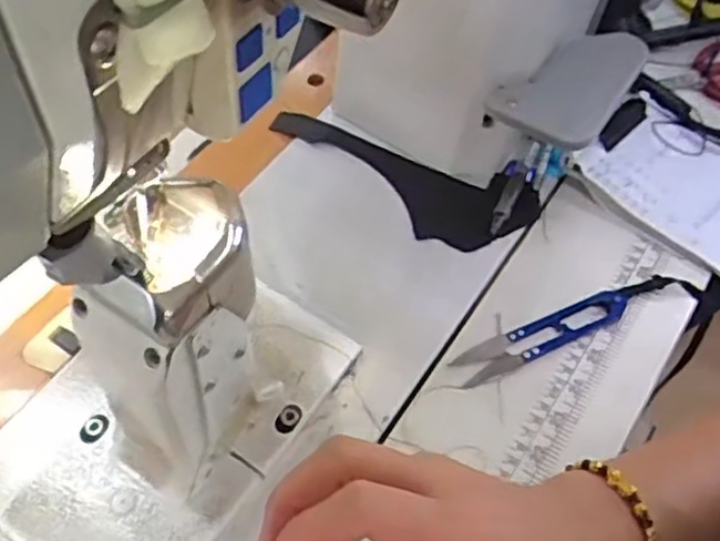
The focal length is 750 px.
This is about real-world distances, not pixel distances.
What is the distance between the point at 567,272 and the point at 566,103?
0.114m

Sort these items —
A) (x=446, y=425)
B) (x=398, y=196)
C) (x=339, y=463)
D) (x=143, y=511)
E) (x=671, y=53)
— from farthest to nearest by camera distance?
1. (x=671, y=53)
2. (x=398, y=196)
3. (x=446, y=425)
4. (x=143, y=511)
5. (x=339, y=463)

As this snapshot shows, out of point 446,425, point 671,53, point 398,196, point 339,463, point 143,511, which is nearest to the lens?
point 339,463

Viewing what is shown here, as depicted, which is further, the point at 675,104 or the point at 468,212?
the point at 675,104

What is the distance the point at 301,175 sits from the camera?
541 mm

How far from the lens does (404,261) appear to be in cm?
50.9

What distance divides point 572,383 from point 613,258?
103 millimetres

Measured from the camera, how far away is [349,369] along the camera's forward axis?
46.1cm

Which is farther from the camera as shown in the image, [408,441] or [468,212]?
[468,212]

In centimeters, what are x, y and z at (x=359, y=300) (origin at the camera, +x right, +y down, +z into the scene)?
(0.0, 2.0, 48.8)

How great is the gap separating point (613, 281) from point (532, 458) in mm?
143

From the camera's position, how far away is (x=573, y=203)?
0.539m

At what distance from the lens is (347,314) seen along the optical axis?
0.483m

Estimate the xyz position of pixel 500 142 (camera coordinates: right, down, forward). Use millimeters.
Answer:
(104, -95, 554)

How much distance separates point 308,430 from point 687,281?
265 millimetres

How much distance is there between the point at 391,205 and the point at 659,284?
0.190 meters

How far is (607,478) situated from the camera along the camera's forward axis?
31.9 cm

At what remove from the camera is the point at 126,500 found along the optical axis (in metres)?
0.401

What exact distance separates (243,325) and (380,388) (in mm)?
157

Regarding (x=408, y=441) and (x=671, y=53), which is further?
(x=671, y=53)

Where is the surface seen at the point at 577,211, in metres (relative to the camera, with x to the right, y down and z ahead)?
(0.156, -0.042, 0.534)

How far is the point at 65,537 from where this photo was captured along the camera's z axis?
394 mm

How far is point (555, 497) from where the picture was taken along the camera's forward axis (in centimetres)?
29.7
